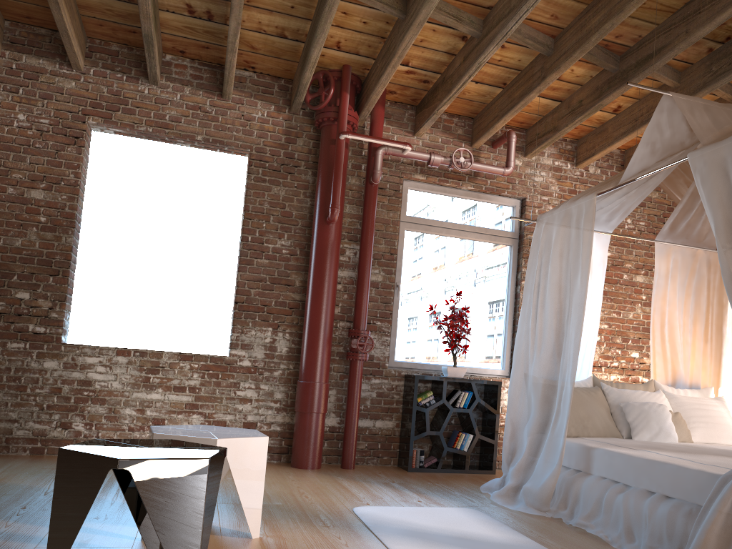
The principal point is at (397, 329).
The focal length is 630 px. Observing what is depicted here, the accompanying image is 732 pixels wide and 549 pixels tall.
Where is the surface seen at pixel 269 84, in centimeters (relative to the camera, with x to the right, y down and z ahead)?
(-114, -216, 557)

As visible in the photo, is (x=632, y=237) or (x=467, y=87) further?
(x=467, y=87)

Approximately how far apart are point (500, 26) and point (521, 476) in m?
3.09

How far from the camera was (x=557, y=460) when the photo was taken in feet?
13.2

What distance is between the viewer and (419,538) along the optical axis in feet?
10.6

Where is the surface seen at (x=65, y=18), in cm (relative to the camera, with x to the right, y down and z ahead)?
(-233, -217, 441)

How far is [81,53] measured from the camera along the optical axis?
5.01m

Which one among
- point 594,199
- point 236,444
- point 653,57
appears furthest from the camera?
point 653,57

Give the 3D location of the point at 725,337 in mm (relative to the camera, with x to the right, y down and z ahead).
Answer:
(2780, 74, 5347)

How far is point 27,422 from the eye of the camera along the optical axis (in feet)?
16.0

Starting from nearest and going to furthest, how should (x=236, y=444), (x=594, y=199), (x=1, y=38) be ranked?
(x=236, y=444)
(x=594, y=199)
(x=1, y=38)

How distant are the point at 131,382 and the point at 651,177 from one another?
14.1 feet

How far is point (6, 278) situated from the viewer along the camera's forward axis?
4.89m

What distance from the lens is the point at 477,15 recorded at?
4532 mm

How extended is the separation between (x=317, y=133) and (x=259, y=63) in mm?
740

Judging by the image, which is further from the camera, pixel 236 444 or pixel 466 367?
pixel 466 367

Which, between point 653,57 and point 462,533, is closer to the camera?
point 462,533

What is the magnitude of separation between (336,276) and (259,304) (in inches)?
28.1

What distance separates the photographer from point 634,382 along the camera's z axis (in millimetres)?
6578

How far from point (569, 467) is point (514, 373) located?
2.73 ft

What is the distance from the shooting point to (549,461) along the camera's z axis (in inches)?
163

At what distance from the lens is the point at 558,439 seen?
162 inches

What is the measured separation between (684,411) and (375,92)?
11.6 feet
